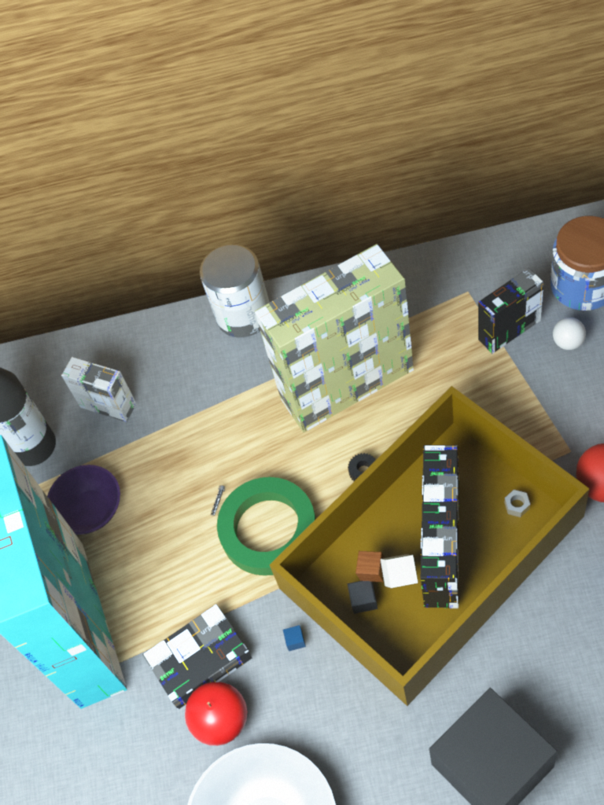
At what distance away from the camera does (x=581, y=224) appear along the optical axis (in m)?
1.477

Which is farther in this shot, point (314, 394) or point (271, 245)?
point (271, 245)

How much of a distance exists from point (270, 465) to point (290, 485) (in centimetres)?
5.5

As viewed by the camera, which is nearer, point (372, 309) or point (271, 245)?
point (372, 309)

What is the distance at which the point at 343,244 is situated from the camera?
1940 mm

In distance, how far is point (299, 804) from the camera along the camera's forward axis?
1.274m

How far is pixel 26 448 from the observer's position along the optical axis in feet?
4.868

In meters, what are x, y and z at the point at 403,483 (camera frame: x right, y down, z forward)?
(0.120, 0.096, 1.440)

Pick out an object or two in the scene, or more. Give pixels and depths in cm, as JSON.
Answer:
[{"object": "box", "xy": [440, 527], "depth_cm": 130.7}, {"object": "bowl", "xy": [86, 498], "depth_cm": 148.5}]

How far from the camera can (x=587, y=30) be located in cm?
164.3

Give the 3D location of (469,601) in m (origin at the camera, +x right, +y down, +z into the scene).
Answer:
(0.187, 0.223, 1.358)

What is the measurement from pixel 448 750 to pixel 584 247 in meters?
0.621

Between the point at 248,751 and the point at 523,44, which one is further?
the point at 523,44

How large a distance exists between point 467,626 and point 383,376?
1.122 ft

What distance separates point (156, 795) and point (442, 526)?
16.59 inches

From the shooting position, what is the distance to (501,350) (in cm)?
151.5

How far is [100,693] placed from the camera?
134.2cm

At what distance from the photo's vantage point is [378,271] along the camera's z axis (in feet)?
4.438
